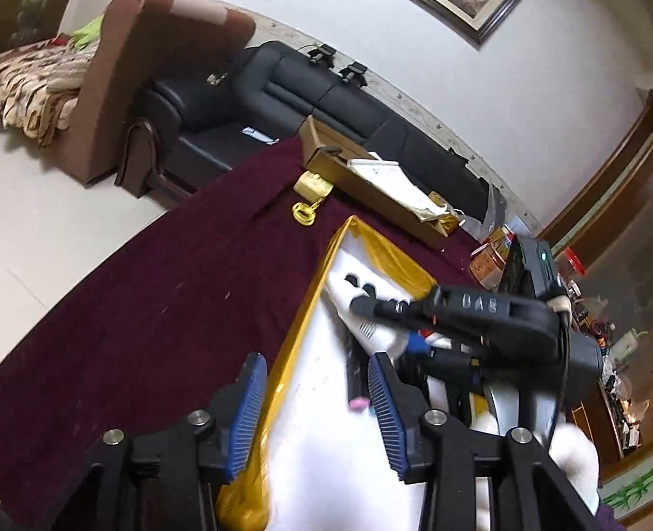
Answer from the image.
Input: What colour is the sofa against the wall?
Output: The sofa is black.
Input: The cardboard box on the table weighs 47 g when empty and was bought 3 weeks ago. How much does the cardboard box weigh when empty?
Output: 47 g
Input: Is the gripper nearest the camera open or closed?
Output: The gripper is open.
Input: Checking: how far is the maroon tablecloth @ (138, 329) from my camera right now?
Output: 0.151 metres.
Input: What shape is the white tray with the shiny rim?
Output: Rectangular
